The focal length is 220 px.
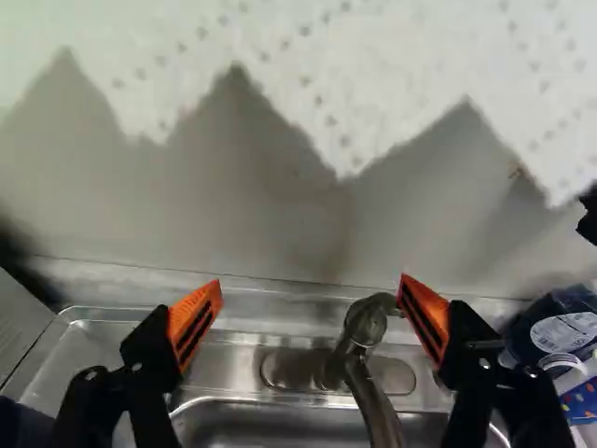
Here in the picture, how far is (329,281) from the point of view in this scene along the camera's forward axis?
1.271 ft

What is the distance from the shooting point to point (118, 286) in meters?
0.36

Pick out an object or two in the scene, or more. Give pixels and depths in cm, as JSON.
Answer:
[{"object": "faucet", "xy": [367, 328], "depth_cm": 25.1}, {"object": "wall", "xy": [252, 196], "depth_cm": 27.4}]

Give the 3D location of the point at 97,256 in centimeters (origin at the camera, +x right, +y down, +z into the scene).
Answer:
(-33.8, 3.6, 35.5)

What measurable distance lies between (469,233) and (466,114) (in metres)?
0.17

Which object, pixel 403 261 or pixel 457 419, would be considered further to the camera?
pixel 403 261

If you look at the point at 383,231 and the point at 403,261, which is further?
the point at 403,261

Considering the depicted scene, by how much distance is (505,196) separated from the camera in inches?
10.46

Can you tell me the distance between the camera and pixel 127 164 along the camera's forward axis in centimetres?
25.0

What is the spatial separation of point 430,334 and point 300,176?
0.631ft

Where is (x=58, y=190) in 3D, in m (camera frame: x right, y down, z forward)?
(-0.315, -0.055, 0.275)

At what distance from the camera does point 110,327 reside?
15.39 inches

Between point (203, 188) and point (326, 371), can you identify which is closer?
point (203, 188)

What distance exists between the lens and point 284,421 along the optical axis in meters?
0.34

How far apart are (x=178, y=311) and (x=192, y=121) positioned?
18.0 centimetres

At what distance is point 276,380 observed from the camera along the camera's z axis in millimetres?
354

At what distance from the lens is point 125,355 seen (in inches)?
3.94

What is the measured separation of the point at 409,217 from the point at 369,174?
0.09m
